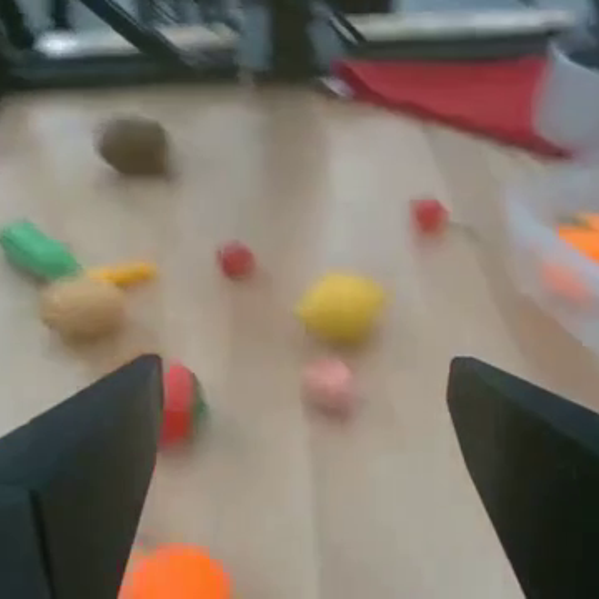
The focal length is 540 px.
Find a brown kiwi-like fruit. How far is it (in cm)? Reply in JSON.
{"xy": [132, 143], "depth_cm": 49.0}
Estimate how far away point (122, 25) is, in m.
0.610
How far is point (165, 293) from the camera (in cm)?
39.9
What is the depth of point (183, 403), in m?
0.290
